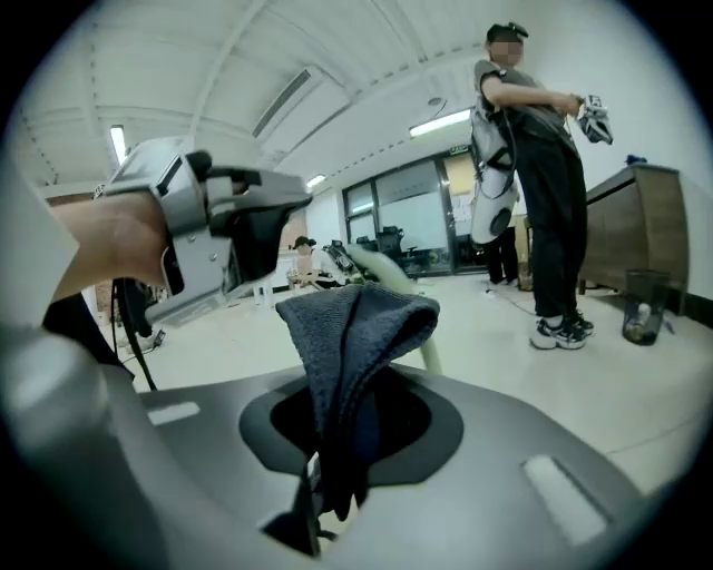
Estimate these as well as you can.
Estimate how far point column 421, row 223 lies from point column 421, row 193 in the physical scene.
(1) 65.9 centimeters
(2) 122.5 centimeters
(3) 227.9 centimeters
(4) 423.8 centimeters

1

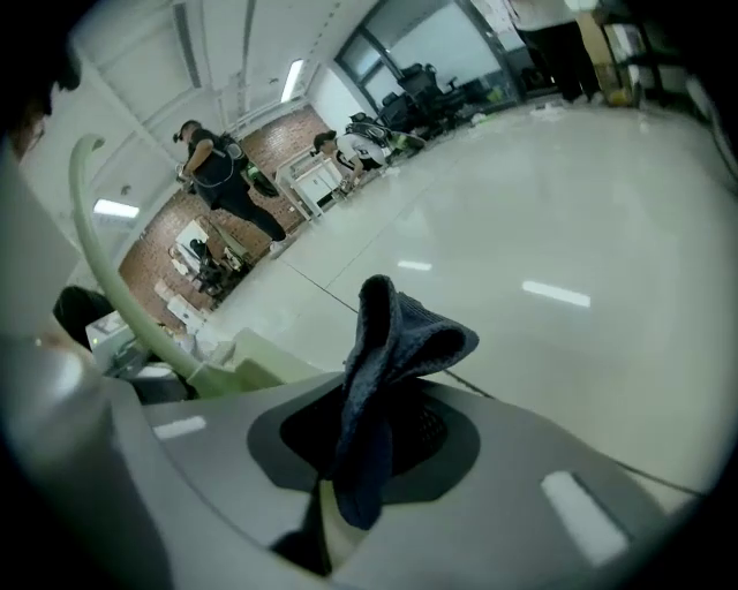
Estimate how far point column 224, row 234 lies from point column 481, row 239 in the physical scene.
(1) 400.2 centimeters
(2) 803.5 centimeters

1

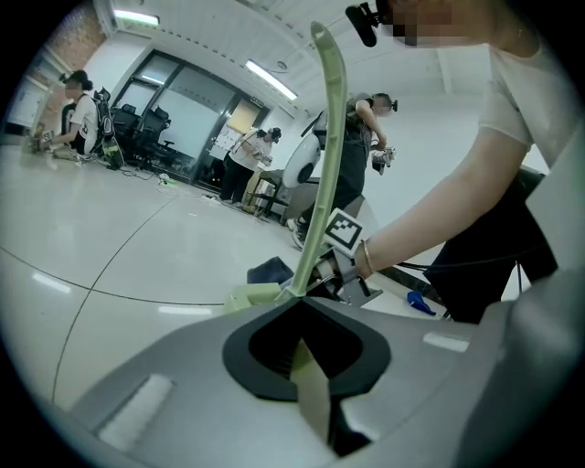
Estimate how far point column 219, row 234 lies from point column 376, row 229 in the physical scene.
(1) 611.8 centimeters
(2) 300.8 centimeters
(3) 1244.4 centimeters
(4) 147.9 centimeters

4

